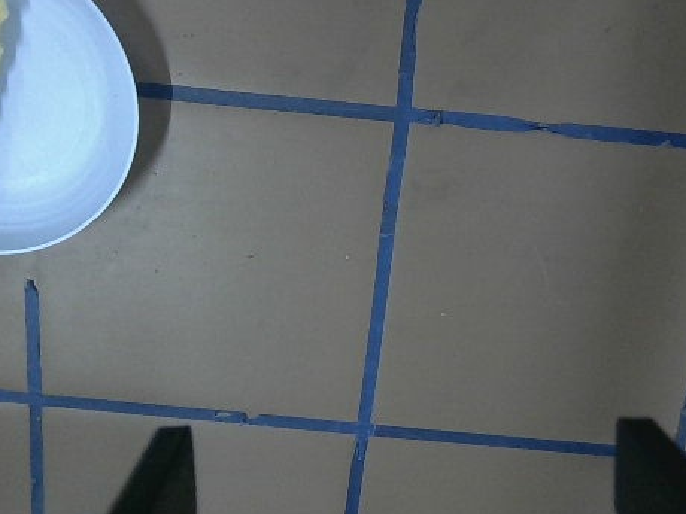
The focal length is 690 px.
Q1. distance from fingertips to the plate at <58, 131>? Answer in centimetres. A rough figure will do. Digits only.
A1. 38

